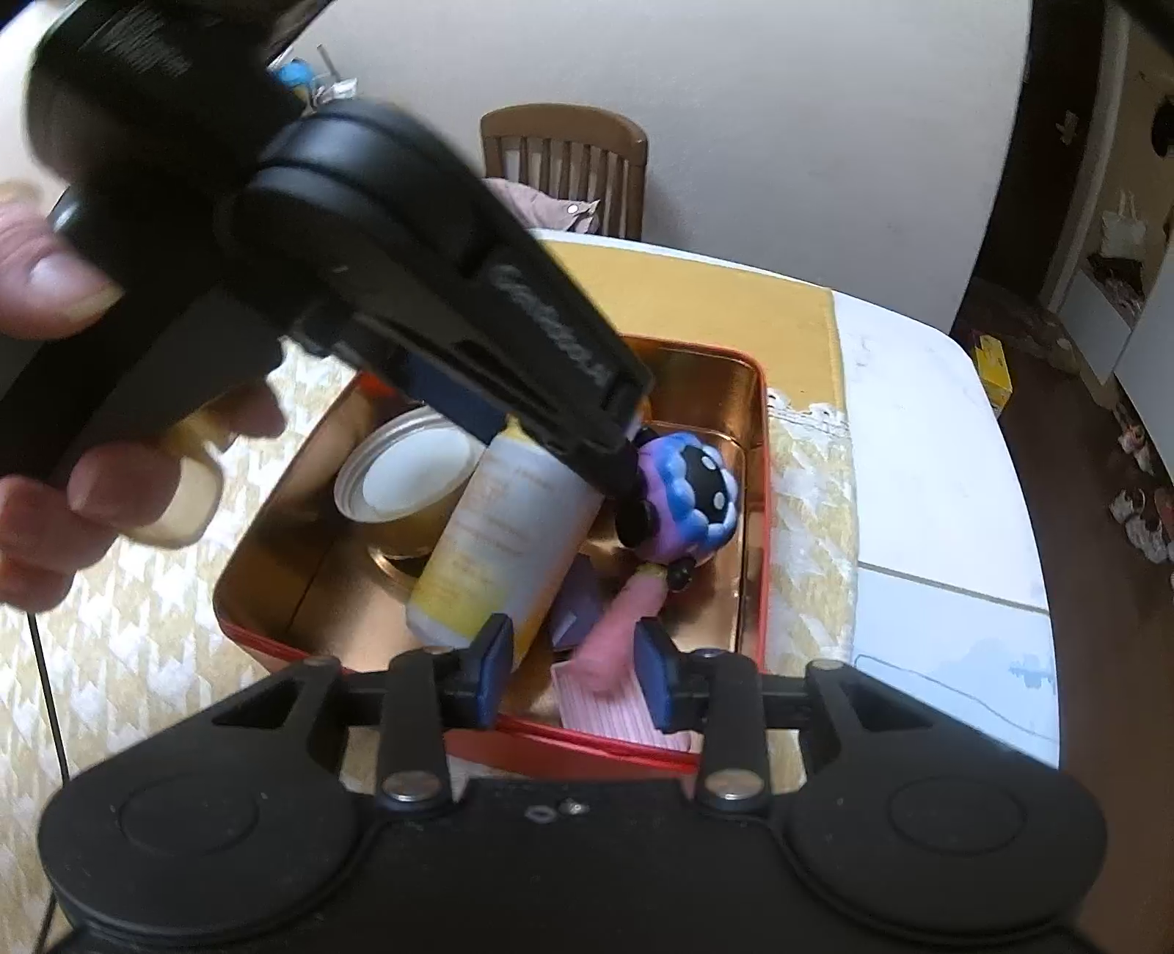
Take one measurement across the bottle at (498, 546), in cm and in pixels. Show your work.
Physical span ≈ 4.2 cm
Endpoints: (449, 521), (562, 578)
Apparent span = sqrt((562 - 449)^2 + (578 - 521)^2) = 127 px
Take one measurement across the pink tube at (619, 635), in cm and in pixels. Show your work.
Physical span ≈ 5.3 cm
Endpoints: (586, 687), (663, 568)
Apparent span = sqrt((663 - 586)^2 + (687 - 568)^2) = 142 px
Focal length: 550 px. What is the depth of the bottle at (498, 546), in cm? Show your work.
Distance = focal length * physical span / apparent span = 550 * 4.2 / 127 = 18.2 cm
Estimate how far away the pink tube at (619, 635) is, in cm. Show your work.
Distance = focal length * physical span / apparent span = 550 * 5.3 / 142 = 20.5 cm
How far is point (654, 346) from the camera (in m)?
0.245
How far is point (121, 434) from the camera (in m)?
0.081
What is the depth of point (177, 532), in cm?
10.2
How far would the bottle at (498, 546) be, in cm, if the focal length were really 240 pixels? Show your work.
Distance = focal length * physical span / apparent span = 240 * 4.2 / 127 = 7.9 cm
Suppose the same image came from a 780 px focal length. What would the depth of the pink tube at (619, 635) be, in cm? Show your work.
Distance = focal length * physical span / apparent span = 780 * 5.3 / 142 = 29.1 cm
